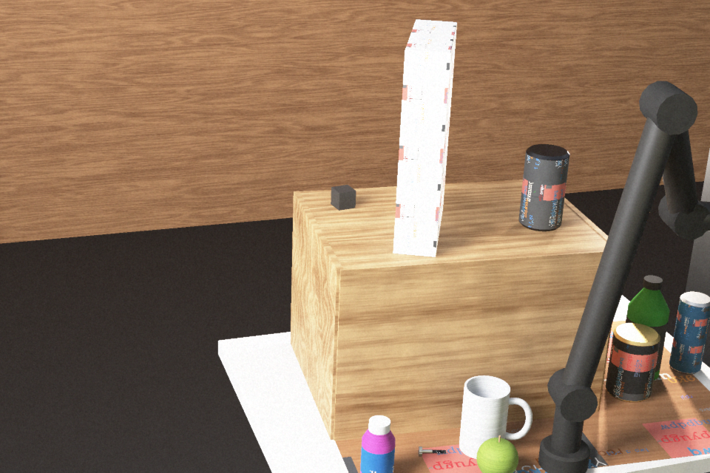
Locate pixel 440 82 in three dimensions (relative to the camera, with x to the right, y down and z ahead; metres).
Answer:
(0.116, -0.209, 1.567)

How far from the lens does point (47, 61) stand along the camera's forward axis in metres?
3.609

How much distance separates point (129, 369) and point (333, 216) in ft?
4.765

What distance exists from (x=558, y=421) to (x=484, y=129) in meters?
2.646

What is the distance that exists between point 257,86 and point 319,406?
2.222 metres

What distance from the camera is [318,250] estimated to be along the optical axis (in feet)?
5.669

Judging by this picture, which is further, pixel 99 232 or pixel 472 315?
pixel 99 232

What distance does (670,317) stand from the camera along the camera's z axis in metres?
3.490

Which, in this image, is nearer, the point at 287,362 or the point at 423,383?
the point at 423,383

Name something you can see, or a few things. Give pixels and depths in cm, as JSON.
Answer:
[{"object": "cube", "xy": [343, 197], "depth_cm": 181.4}]

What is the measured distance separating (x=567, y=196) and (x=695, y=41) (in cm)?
75.2

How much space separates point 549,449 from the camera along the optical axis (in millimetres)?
1665

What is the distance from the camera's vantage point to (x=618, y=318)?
7.006 ft

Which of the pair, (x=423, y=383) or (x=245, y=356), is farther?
(x=245, y=356)

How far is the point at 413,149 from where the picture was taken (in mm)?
1609

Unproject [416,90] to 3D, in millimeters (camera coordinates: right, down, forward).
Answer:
(83, -199, 1575)

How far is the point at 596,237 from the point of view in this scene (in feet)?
5.776

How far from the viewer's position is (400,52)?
397.9 cm
